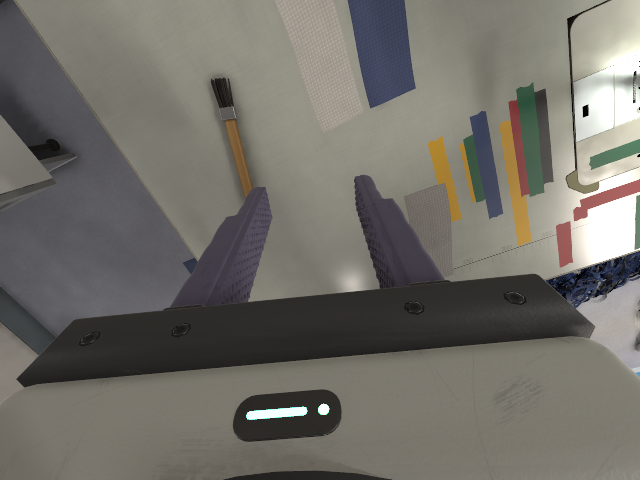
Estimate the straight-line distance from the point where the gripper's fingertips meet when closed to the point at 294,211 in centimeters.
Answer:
16.0

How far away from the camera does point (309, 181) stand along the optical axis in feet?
1.141

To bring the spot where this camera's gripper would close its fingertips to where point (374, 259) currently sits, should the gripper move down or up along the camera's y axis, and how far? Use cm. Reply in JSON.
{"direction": "down", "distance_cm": 3.9}

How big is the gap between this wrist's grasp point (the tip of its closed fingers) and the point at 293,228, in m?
0.171

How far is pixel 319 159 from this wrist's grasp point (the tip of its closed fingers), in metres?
0.145

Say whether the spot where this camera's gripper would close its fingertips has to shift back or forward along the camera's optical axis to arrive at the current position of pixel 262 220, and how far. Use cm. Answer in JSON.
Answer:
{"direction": "back", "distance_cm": 2.8}

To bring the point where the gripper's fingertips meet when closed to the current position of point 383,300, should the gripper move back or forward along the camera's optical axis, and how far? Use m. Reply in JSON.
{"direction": "back", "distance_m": 0.130}

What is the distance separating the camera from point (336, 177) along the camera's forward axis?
34.6cm

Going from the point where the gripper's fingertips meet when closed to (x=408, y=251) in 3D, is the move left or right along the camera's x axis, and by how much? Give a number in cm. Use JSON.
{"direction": "right", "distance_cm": 3.9}

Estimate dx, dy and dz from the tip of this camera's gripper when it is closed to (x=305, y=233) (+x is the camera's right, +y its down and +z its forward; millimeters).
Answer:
(-13, 21, 171)

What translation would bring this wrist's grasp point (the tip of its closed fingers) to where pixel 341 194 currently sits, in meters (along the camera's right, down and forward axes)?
(0.031, -0.025, 0.148)

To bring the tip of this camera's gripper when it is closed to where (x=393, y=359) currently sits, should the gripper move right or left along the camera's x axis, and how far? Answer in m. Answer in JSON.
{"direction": "right", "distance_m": 0.020}

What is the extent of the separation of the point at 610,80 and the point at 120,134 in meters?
0.517

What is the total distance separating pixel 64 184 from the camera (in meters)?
1.128

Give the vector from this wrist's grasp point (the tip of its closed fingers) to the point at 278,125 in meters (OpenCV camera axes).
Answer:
(-0.039, -0.095, 0.115)

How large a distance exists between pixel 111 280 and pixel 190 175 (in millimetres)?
1273

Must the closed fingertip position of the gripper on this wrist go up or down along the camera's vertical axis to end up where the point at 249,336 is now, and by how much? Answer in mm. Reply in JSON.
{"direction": "down", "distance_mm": 52}

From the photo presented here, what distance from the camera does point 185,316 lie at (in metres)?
0.079

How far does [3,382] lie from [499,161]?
6.249 feet

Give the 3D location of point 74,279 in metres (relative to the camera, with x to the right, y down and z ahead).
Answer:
(-1.094, 0.176, 1.318)
